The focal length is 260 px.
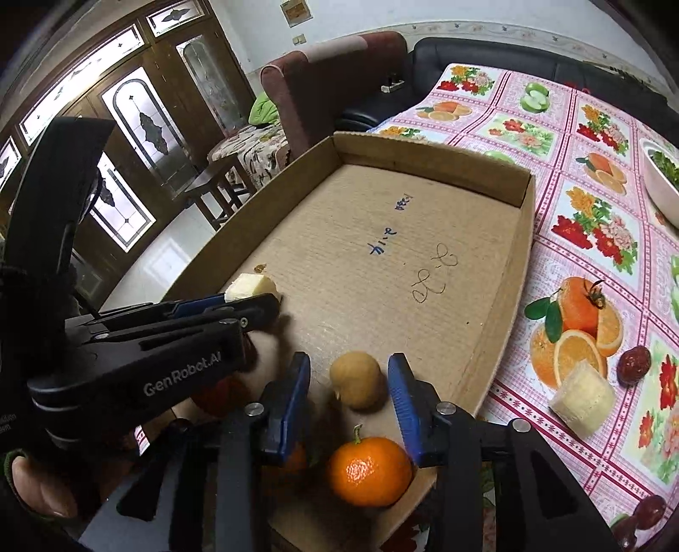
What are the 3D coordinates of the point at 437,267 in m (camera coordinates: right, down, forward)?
(0.060, -0.016, 0.166)

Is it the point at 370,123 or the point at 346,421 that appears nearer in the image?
the point at 346,421

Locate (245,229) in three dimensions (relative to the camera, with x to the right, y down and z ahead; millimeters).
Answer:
(-88, -55, 213)

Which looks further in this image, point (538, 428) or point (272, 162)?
point (272, 162)

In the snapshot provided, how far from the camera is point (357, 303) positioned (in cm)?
16.5

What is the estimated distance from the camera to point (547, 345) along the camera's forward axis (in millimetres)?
121

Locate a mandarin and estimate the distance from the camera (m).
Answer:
(369,471), 0.084 m

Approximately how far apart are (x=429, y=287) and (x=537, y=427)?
109 mm

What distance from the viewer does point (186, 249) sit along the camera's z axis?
1962mm

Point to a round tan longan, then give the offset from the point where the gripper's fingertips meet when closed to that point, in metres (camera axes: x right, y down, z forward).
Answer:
(357, 380), offset (0.004, 0.006, -0.009)

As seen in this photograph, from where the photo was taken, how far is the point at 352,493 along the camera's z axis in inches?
3.28

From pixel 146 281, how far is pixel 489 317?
2.662 metres

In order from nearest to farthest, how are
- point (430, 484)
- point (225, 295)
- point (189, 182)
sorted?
1. point (430, 484)
2. point (225, 295)
3. point (189, 182)

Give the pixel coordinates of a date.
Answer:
(633, 365)

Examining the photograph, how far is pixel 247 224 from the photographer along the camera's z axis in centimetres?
21.4

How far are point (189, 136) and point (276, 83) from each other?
1.981 m

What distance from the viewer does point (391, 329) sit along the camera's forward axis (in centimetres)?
15.1

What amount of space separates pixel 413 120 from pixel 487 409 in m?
0.355

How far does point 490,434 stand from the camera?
6.7cm

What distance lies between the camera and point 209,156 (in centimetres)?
200.7
